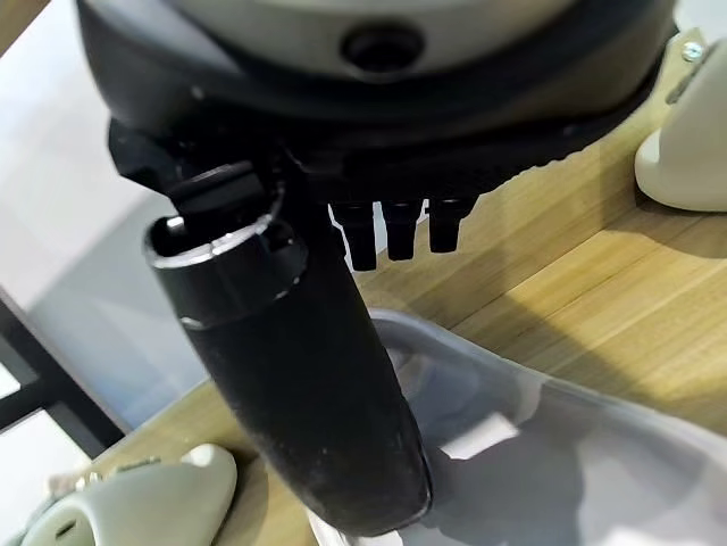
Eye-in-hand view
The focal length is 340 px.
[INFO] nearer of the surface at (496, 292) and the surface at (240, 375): The surface at (240, 375)
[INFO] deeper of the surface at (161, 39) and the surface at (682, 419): The surface at (682, 419)
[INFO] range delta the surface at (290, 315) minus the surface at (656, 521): -3.5 cm
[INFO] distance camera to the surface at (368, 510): 10.8 cm
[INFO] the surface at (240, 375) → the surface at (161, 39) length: 5.8 cm
